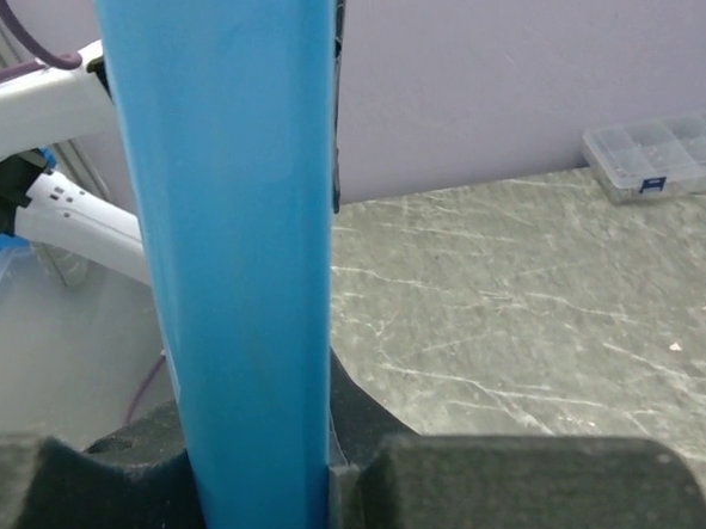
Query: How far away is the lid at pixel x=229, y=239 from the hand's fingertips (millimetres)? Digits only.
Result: 96
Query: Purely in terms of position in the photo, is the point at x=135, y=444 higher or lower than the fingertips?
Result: lower
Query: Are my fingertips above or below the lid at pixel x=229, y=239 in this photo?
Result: below
